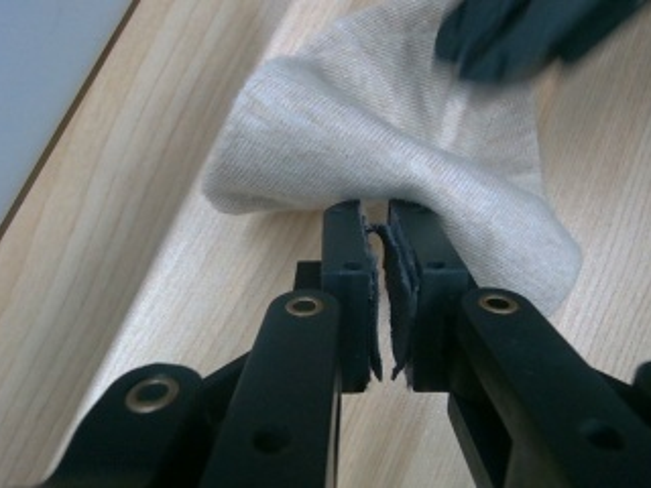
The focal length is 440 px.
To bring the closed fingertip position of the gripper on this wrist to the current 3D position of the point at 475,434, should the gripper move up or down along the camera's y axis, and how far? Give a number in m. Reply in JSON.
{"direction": "down", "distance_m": 0.028}

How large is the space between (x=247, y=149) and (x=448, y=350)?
5.6 cm

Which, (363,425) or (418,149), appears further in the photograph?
(363,425)

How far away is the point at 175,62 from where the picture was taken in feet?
0.473

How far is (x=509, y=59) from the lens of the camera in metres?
0.091

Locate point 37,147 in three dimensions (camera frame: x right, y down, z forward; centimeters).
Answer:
(-8.4, -2.8, 13.1)

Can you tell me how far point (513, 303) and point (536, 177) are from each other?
0.240 feet

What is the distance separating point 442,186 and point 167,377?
60mm

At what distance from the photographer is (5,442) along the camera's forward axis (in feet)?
0.415

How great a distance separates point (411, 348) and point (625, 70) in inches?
5.34

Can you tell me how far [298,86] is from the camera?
88mm

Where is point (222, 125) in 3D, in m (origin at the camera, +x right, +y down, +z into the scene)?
(-0.032, -0.038, 0.141)

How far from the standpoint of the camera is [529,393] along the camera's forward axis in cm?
5.2

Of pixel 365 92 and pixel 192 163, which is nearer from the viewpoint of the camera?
pixel 365 92

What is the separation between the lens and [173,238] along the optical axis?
0.136 m

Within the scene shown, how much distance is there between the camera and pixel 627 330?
13.3 cm

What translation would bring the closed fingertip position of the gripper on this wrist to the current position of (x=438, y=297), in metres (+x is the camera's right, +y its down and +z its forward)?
(0.004, 0.007, -0.038)

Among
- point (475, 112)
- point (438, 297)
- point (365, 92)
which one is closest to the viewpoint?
point (438, 297)

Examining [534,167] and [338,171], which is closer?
[338,171]

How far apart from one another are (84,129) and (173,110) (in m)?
0.028

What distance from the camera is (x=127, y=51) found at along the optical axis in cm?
14.4

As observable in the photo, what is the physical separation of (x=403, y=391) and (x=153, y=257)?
8.5 centimetres

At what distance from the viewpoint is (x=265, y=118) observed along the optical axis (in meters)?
0.089

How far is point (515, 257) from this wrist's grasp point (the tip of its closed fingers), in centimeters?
3.4

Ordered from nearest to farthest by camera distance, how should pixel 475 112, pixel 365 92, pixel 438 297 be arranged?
pixel 438 297
pixel 365 92
pixel 475 112

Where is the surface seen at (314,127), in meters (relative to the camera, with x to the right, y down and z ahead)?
(-0.002, -0.023, 0.088)

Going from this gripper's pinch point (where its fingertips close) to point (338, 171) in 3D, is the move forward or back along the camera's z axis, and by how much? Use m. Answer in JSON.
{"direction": "back", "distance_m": 0.021}
